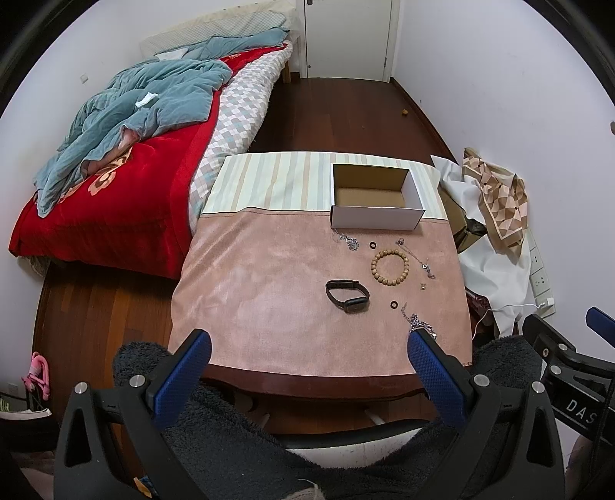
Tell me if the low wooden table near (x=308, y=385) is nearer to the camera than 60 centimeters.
Yes
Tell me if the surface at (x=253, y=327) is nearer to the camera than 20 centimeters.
No
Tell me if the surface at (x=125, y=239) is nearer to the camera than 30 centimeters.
No
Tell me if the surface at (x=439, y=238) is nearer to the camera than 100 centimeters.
Yes
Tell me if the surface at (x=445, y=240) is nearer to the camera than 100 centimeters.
Yes
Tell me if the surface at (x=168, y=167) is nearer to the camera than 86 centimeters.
Yes
